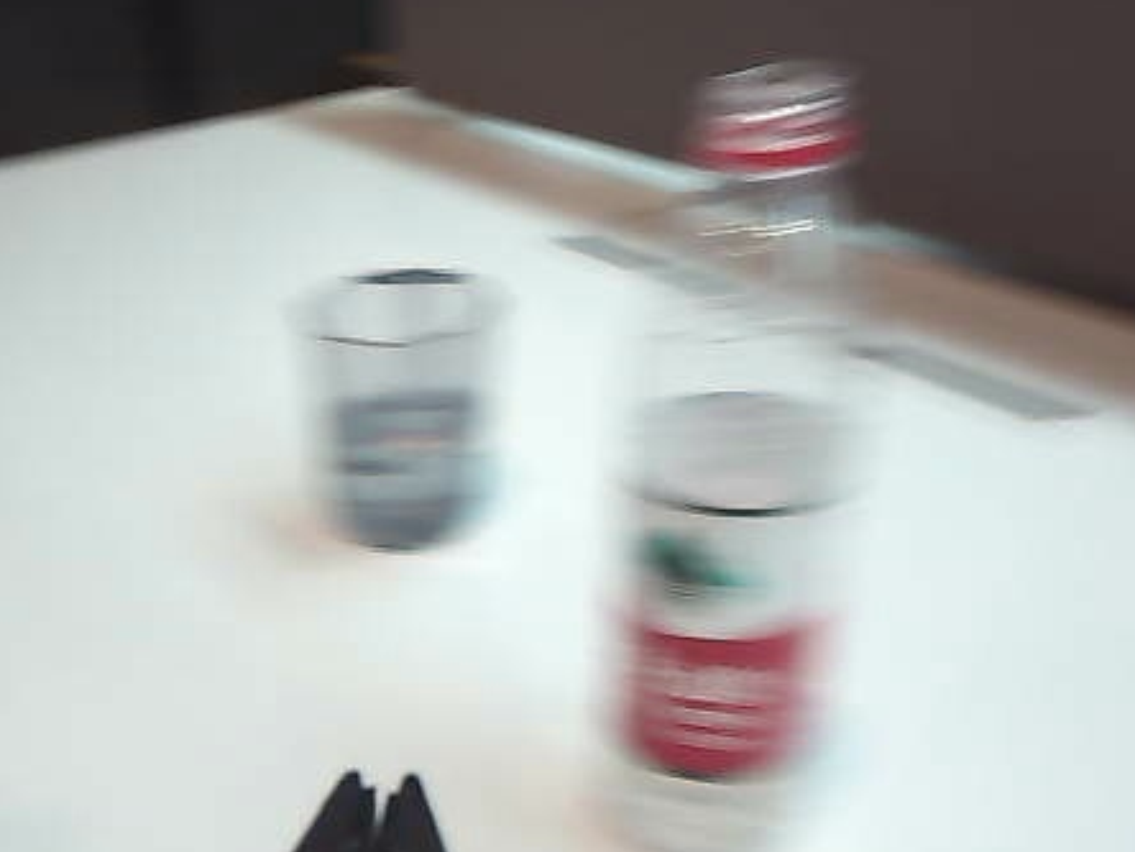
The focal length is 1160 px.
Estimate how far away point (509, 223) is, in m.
0.880
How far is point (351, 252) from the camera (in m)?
0.835
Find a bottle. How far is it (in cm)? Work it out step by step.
Position in the image: (740, 441)
Edge pixels: (638, 451), (842, 470)
Size in the image = √((842 - 638)² + (470 - 451)²) = 205 px
Physical size ≈ 5.0 cm
Distance = focal length × physical size / size in the image = 1160 × 5.0 / 205 = 28.3 cm
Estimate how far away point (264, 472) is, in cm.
56.8
